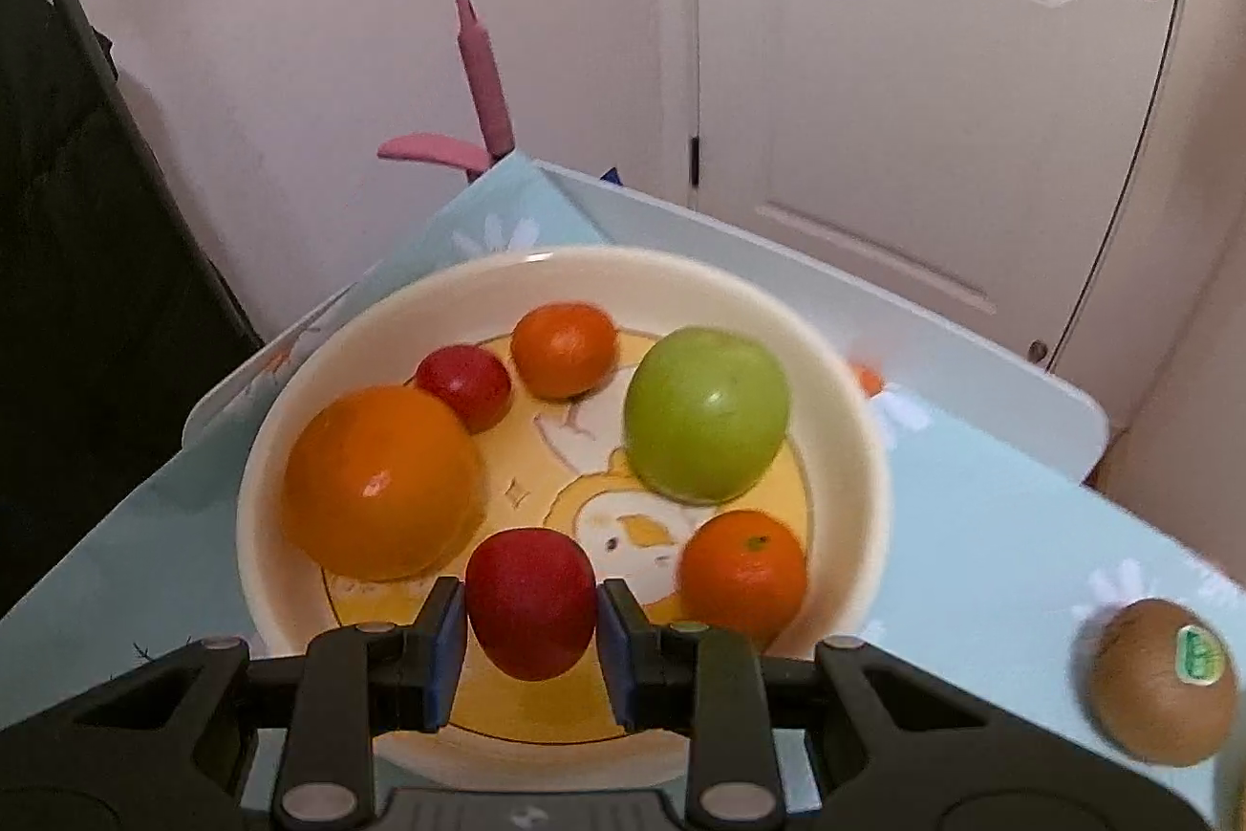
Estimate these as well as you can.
[INFO] the green apple breadth: 5 cm.
[INFO] the smooth orange fruit at (385, 474) breadth: 6 cm.
[INFO] the smooth orange fruit at (385, 474) to the green apple at (704, 410) dist: 9 cm.
[INFO] the smooth orange fruit at (385, 474) camera range: 19 cm.
